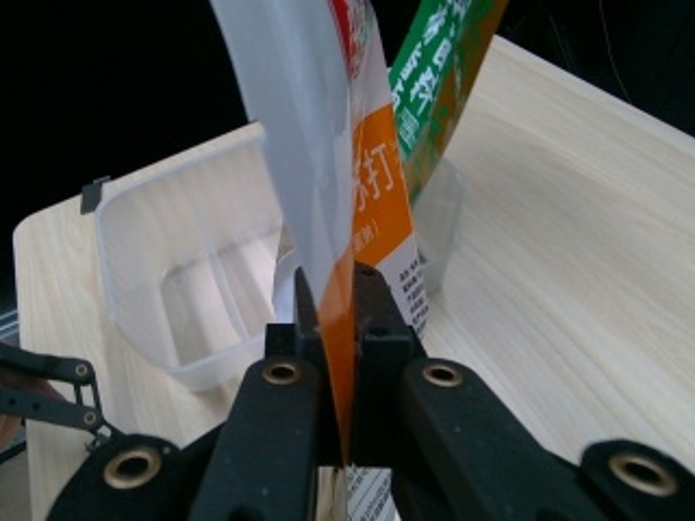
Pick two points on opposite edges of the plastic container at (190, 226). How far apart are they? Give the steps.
Actual size ~ 16.1 cm
Edges: (172, 168), (222, 380)
Size in the image = sqrt((222 - 172)**2 + (380 - 168)**2) = 218 px
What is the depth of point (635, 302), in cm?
32.6
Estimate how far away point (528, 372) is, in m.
0.31
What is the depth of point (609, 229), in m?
0.37
